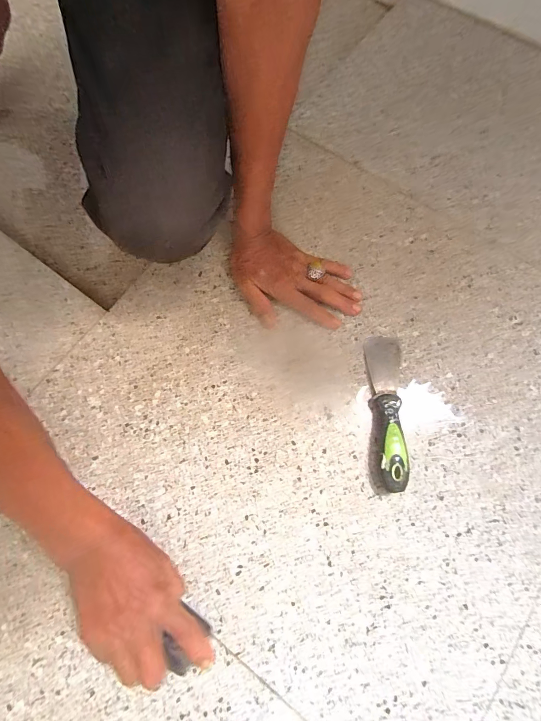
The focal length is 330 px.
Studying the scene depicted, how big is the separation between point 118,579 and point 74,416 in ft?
0.660

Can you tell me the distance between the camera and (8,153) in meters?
0.563

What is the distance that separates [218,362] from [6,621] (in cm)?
35.2

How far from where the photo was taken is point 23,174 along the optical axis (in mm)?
552

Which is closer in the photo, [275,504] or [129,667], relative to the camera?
[129,667]

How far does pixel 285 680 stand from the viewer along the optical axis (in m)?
0.329

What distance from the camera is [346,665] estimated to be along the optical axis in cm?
33.1

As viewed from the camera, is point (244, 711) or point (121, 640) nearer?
point (121, 640)

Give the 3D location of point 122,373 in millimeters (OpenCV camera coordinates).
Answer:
(-189, 17, 419)

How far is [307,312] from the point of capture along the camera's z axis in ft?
1.420

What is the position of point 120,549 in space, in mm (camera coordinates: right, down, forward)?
(-136, 171, 298)

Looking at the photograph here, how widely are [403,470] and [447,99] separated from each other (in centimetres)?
60.1

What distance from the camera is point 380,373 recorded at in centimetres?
41.2

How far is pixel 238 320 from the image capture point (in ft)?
1.440

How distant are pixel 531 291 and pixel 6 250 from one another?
0.739 m

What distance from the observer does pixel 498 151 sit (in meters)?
0.510

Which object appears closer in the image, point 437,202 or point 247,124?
point 247,124

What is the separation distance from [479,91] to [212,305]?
0.562 metres

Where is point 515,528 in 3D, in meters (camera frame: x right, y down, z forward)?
(0.271, 0.187, 0.365)

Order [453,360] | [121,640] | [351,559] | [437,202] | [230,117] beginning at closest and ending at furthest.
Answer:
[121,640] < [230,117] < [351,559] < [453,360] < [437,202]

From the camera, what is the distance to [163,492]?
380mm

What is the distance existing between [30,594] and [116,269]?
1.350 ft

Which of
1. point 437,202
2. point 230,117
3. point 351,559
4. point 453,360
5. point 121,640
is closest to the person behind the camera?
point 121,640
